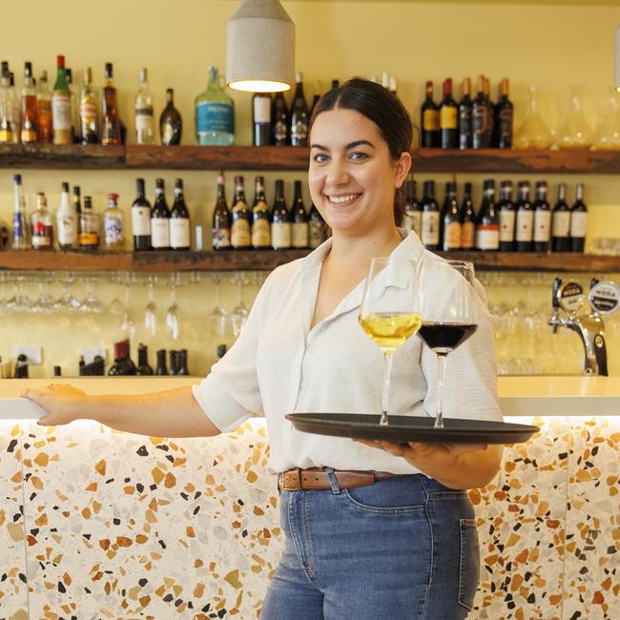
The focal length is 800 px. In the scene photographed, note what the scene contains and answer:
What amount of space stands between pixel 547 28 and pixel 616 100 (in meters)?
0.46

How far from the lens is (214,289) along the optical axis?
3.65m

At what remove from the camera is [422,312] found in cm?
104

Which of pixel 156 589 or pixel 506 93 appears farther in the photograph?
pixel 506 93

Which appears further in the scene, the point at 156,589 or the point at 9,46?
the point at 9,46

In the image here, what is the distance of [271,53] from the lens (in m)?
2.00

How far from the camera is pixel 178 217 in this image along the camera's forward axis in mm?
3473

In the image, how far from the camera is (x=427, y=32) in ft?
11.9

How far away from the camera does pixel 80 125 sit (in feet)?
11.5

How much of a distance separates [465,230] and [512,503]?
179 centimetres

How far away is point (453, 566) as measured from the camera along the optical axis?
1.23m

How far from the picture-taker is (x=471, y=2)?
361 cm

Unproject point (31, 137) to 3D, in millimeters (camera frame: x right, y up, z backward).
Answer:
(-1165, 721, -3355)

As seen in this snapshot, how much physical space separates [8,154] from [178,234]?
772 millimetres

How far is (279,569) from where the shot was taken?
53.7 inches

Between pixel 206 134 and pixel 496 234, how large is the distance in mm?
1313

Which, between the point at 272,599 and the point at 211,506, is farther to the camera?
the point at 211,506

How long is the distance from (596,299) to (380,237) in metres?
1.18

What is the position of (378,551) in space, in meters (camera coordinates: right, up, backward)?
(0.10, -0.37, -1.22)

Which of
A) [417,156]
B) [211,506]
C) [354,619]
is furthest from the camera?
[417,156]

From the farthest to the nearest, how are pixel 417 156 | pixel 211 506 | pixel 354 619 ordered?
pixel 417 156, pixel 211 506, pixel 354 619

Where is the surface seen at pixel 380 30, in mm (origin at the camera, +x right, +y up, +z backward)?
(314, 1256, -3594)

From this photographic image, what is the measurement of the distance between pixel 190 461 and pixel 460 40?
2.56 m
